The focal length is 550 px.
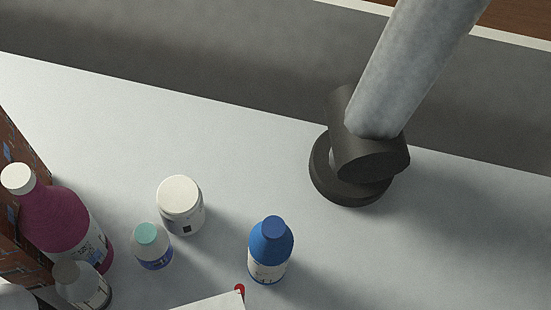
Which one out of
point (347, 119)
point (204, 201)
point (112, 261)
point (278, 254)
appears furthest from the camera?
point (204, 201)

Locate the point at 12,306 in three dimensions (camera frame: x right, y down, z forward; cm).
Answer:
(-29.9, 17.2, 62.6)

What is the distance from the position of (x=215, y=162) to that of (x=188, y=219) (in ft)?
0.493

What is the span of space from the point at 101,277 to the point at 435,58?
0.509 meters

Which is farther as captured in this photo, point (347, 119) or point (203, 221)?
point (203, 221)

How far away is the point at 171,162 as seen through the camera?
910 mm

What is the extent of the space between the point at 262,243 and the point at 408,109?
0.810 ft

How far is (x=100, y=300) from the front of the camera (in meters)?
0.747

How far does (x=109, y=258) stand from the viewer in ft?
2.663

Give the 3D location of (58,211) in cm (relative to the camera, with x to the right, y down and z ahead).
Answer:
(-24.9, 6.5, 63.2)

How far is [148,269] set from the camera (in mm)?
811

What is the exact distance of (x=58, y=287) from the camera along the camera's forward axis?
2.246ft

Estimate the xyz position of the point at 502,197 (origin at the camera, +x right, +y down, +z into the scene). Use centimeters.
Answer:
(37.8, 7.0, 91.7)

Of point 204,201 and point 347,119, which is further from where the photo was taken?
point 204,201

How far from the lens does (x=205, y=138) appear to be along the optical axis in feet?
3.061

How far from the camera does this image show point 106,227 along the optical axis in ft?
2.802

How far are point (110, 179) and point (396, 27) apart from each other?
529 millimetres

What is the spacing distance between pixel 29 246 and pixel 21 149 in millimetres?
140

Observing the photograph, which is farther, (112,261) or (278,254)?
(112,261)

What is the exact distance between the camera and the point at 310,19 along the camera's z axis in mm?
857

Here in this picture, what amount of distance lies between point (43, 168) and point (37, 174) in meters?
0.044

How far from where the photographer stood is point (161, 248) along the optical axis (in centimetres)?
76.2

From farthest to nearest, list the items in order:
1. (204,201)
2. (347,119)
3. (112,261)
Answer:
(204,201) > (112,261) > (347,119)
